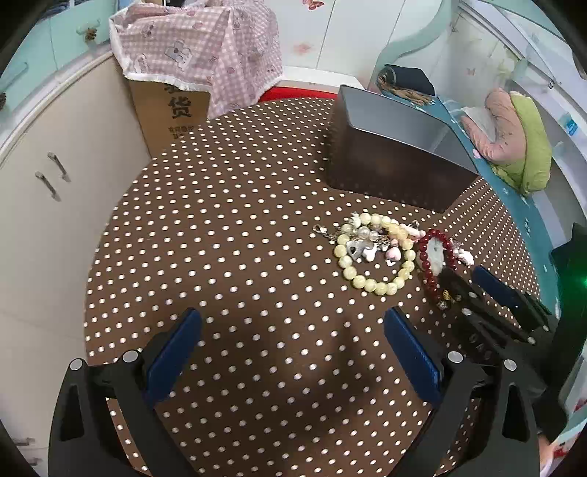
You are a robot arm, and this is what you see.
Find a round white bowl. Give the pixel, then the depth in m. I can't answer that: there isn't a round white bowl in the photo.
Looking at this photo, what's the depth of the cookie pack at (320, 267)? I don't see any cookie pack in this image.
